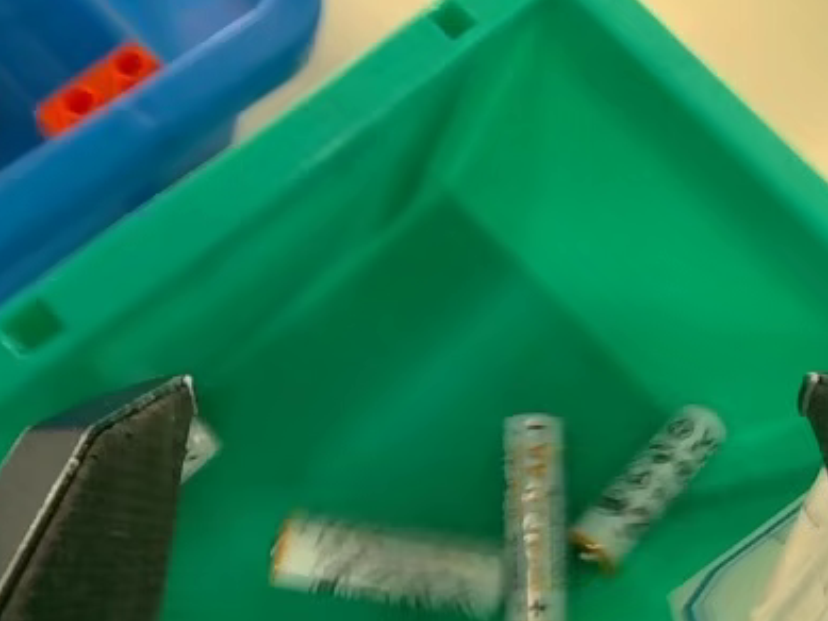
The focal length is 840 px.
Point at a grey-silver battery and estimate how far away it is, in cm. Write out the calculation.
Pixel: (322, 556)
Edge pixels: (276, 547), (502, 584)
Apparent span = sqrt((502 - 276)^2 + (584 - 547)^2) = 229 px
Real span ≈ 5.8 cm
Distance = focal length * real span / apparent span = 840 * 5.8 / 229 = 21.3 cm
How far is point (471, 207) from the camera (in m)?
0.248
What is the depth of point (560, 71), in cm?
18.6
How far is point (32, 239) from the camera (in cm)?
14.9
